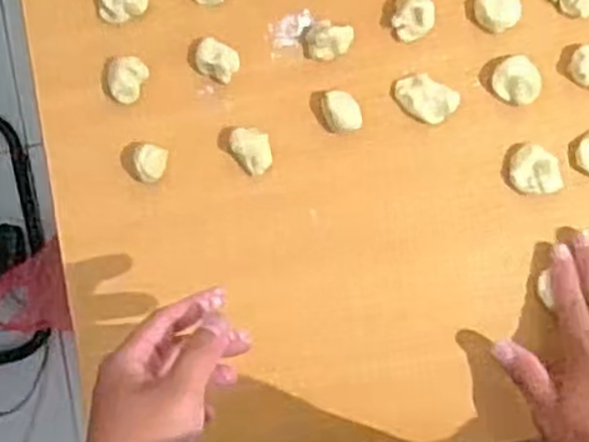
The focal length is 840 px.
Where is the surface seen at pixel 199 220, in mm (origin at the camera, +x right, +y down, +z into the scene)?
(-76, 0, 666)

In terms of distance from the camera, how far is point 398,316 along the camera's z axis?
2.142 ft

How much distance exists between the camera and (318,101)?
0.664 m

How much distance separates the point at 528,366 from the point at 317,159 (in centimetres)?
22.0

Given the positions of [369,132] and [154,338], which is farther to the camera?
[369,132]

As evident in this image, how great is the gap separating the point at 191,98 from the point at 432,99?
19.0cm

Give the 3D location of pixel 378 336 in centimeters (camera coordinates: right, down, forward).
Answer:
(6.5, 8.9, 65.2)

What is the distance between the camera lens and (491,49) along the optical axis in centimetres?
65.3

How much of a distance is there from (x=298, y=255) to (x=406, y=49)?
0.181m

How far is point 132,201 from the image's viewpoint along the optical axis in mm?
668

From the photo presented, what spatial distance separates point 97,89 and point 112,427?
0.319 meters

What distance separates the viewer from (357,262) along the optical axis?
2.164 ft

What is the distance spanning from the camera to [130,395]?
1.509ft

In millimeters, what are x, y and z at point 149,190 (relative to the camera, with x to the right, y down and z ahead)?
(-116, -24, 669)

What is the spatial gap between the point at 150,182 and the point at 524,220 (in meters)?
0.290

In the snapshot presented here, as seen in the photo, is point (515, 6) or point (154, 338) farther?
point (515, 6)

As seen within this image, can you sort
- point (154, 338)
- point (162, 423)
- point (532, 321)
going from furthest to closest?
point (532, 321) > point (154, 338) > point (162, 423)

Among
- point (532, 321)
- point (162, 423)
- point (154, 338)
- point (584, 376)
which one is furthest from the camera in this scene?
point (532, 321)

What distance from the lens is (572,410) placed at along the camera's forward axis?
56.3cm

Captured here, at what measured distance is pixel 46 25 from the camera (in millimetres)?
687

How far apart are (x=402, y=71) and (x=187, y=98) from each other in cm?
17.1

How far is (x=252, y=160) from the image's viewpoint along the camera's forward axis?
655mm

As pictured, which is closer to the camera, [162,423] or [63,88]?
[162,423]
